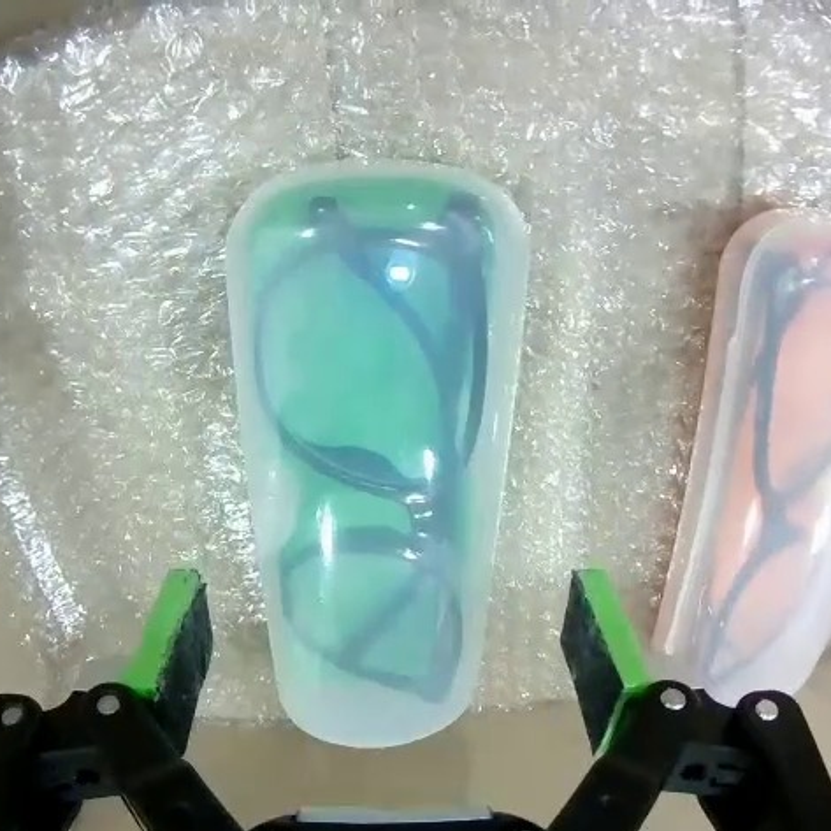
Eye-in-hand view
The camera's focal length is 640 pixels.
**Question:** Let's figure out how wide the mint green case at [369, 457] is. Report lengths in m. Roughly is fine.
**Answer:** 0.07 m.

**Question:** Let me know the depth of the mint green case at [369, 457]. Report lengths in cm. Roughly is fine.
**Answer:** 14 cm.

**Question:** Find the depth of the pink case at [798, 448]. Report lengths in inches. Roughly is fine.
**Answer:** 6 in.

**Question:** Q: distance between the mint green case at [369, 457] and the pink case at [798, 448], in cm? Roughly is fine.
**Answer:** 11 cm.

